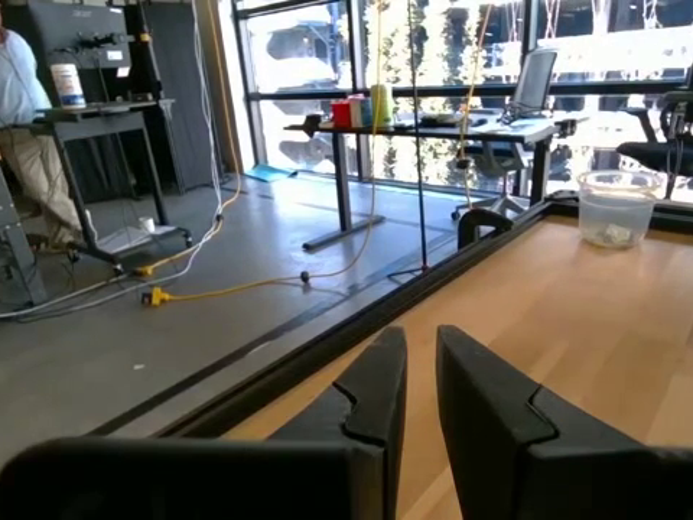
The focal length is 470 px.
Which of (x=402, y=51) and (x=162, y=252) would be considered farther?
(x=402, y=51)

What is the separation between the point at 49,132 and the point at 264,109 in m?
2.426

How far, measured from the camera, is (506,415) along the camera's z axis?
6.3 cm

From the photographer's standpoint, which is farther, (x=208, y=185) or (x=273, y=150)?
(x=273, y=150)

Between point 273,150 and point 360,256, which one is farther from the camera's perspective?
point 273,150

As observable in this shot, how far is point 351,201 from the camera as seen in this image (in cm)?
379.7

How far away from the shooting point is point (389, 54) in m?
3.515

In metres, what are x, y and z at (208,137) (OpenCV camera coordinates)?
(-1.217, -1.080, 4.195)

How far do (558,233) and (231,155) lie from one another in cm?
437.6

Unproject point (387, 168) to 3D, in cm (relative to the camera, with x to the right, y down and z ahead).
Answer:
(35.0, -77.2, 394.3)

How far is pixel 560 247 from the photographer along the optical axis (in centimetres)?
63.7

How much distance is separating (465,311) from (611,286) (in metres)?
0.176

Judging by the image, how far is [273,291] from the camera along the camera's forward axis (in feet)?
8.109

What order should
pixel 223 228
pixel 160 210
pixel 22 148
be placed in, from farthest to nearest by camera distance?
pixel 223 228
pixel 160 210
pixel 22 148

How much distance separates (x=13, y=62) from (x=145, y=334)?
60.90 inches

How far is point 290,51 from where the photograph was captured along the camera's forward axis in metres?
4.198

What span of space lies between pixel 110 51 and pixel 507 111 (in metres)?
2.227

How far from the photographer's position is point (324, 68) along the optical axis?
13.174ft

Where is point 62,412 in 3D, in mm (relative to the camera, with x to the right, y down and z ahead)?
(-1011, 544, 1689)

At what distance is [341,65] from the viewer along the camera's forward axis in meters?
3.899

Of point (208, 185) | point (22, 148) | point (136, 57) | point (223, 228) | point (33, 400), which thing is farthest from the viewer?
point (208, 185)

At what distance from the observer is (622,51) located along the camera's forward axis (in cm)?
255.2

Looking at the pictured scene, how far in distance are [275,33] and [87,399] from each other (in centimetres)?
358.4
